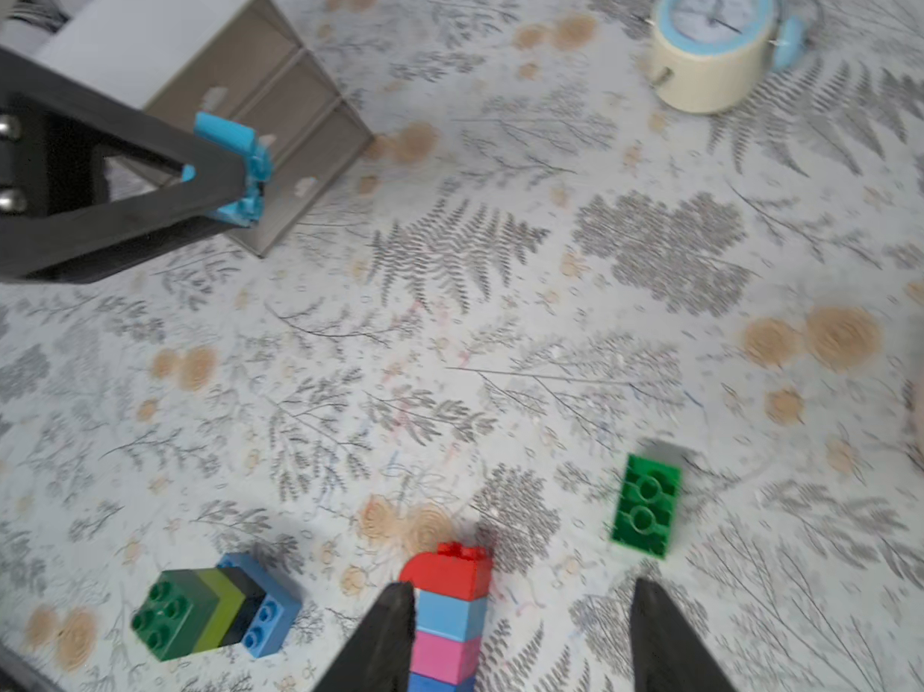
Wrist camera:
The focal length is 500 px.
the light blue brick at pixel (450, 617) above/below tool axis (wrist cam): down by 176 mm
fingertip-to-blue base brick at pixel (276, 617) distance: 304 mm
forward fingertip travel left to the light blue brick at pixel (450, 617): 121 mm
